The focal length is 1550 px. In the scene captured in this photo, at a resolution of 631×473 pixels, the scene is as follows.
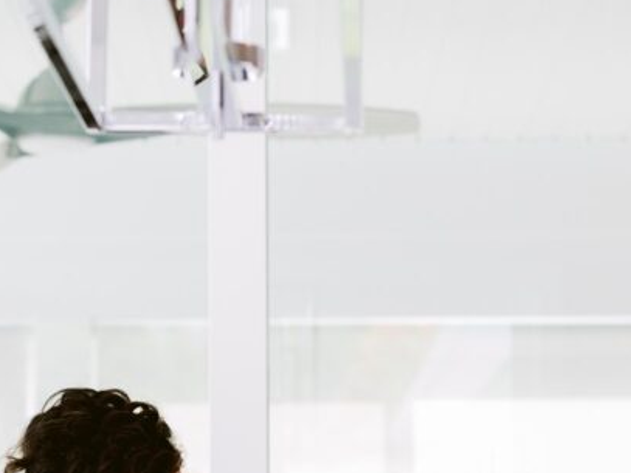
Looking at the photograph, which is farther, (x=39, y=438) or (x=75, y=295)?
(x=75, y=295)

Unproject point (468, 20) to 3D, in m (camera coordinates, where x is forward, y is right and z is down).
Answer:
(2.23, 0.22, -0.30)

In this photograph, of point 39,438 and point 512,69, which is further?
point 512,69

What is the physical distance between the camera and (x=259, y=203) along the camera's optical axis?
7.07 ft

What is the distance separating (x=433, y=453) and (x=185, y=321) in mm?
388

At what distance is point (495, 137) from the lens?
7.19 feet

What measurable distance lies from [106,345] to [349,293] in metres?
0.34

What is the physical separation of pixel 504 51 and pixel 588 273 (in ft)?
1.10

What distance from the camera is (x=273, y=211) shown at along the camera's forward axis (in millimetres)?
2173

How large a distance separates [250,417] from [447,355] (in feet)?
0.93

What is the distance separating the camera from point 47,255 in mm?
2144

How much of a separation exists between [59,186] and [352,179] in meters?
0.41

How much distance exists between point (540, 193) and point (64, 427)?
0.80 meters

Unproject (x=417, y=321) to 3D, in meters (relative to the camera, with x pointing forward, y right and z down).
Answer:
(2.15, 0.14, 0.12)

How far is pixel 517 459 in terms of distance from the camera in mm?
2134

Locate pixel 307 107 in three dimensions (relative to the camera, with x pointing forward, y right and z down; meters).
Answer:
(2.19, -0.01, -0.18)

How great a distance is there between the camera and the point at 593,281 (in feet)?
7.09

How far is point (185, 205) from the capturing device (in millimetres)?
2180

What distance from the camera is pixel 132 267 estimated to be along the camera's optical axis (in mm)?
2158

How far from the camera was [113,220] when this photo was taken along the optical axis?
2169 millimetres
